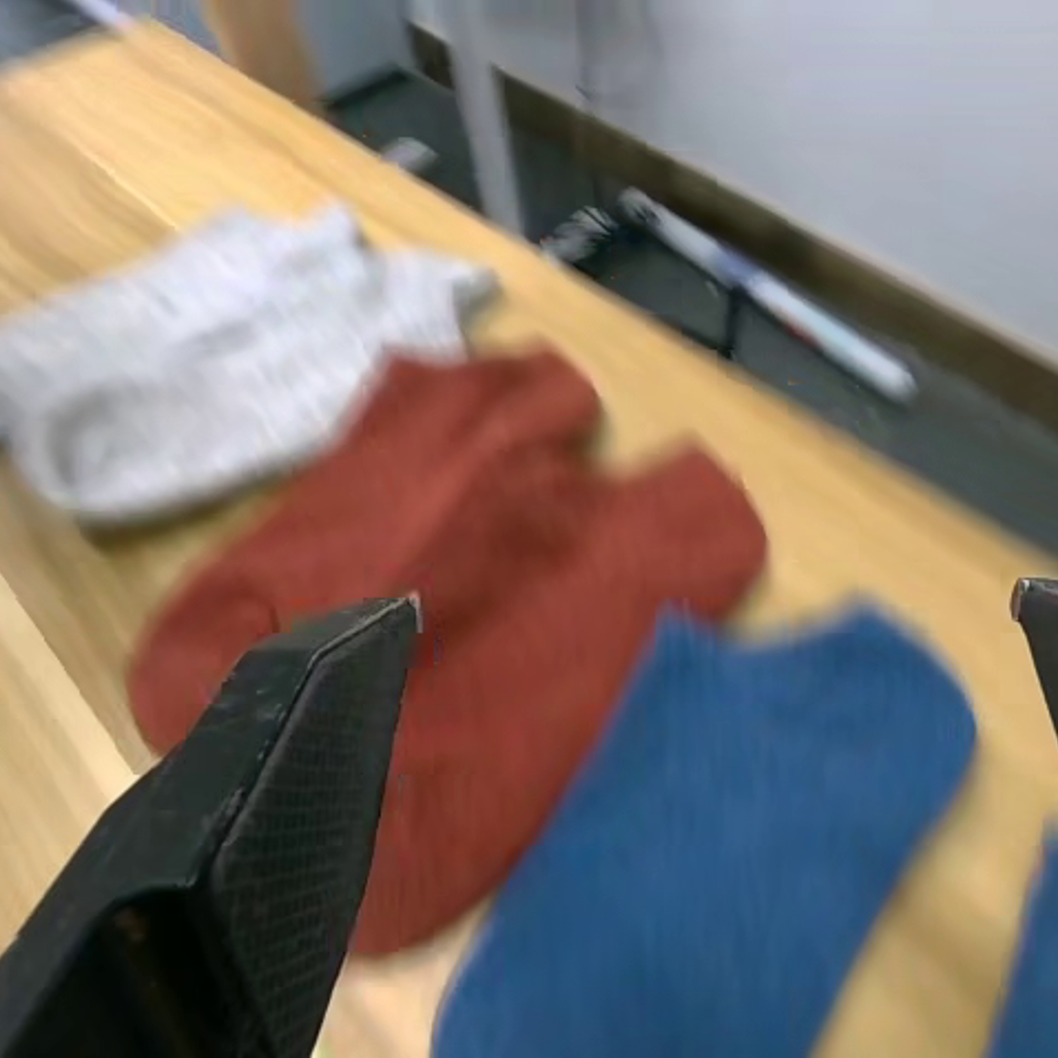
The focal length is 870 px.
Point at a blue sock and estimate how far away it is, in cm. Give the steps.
Pixel: (693, 904)
Endpoints: (573, 788), (858, 949)
Size in the image = √((858 - 573)² + (949 - 788)²) = 327 px
Real size ≈ 8.0 cm
Distance from the camera = focal length · real size / size in the image = 870 · 8.0 / 327 = 21.3 cm
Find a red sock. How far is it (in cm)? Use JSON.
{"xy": [461, 494], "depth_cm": 27.6}
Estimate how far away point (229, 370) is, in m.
0.33
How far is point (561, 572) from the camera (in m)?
0.27
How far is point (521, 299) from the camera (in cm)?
35.3
